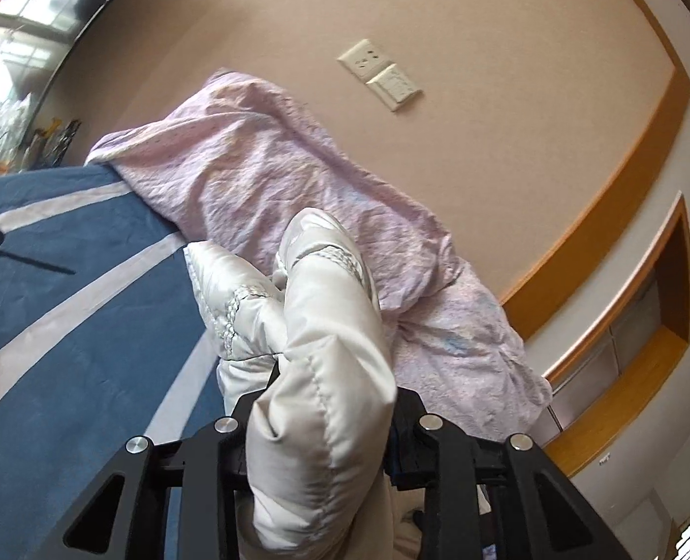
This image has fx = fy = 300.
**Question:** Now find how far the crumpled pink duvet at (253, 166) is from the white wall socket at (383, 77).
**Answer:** 353 millimeters

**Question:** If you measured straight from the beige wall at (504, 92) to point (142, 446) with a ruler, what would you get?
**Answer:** 812 millimeters

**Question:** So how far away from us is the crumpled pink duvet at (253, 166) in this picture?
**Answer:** 434 millimeters

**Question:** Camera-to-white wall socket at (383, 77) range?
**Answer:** 533 millimeters

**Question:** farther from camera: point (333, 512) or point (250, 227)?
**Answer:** point (250, 227)

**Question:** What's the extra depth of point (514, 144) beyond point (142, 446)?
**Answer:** 521 millimeters

